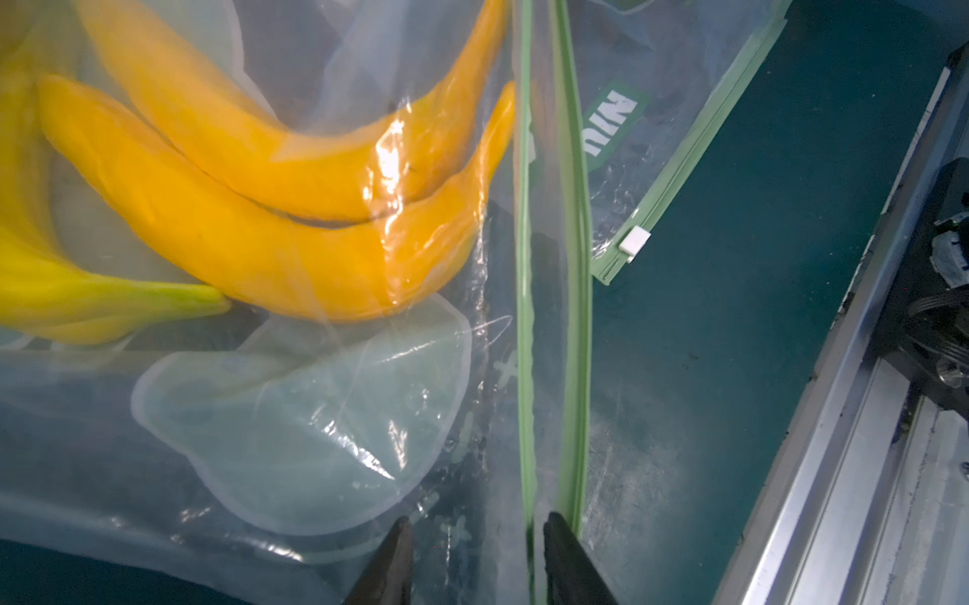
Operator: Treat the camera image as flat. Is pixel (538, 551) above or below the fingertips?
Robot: below
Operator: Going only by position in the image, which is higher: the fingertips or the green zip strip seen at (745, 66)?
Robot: the green zip strip seen at (745, 66)
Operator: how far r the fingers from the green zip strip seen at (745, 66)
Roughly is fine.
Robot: about 13 inches
